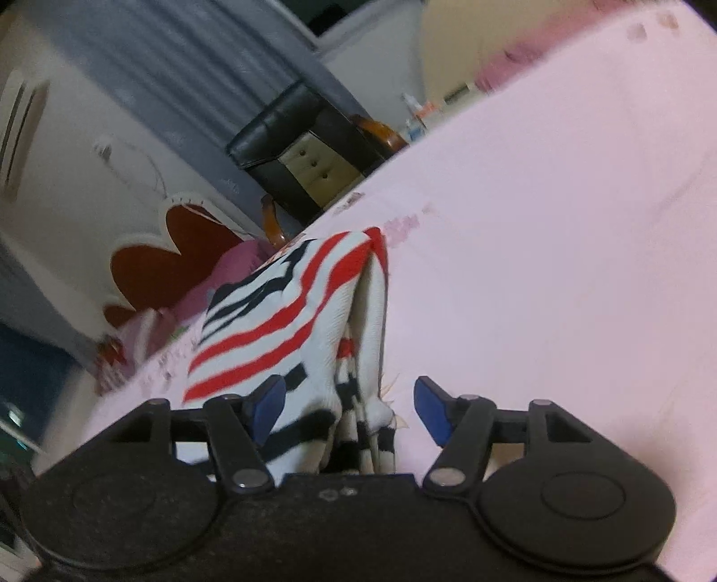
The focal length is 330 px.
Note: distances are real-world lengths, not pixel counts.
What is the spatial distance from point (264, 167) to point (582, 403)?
1342 mm

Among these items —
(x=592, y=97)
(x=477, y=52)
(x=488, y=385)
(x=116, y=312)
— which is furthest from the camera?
(x=116, y=312)

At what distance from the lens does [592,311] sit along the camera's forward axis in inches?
4.86

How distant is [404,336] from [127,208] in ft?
6.587

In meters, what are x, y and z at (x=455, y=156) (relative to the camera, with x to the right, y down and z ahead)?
(0.093, -0.135, 0.271)

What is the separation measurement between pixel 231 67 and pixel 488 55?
112.5 cm

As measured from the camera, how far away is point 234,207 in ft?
5.344

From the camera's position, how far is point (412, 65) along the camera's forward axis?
121.4 centimetres

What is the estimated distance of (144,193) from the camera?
5.004 feet

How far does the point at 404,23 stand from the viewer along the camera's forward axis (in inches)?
42.52

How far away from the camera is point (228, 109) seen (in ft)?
3.965

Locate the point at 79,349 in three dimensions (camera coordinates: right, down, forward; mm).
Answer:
(-1946, 306, 1793)

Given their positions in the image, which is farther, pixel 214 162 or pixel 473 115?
pixel 214 162

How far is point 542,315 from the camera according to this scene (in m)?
0.141

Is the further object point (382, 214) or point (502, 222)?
point (382, 214)

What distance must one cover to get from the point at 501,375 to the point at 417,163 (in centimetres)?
23.9

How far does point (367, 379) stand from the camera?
0.172 metres

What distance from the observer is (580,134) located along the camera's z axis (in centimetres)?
17.7

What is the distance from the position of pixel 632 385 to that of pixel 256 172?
1.366 metres

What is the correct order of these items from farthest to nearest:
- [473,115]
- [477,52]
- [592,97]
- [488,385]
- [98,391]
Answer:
[98,391], [477,52], [473,115], [592,97], [488,385]

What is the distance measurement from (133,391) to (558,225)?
0.723 metres

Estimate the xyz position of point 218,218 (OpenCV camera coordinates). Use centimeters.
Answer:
(-70.2, -46.5, 162.3)
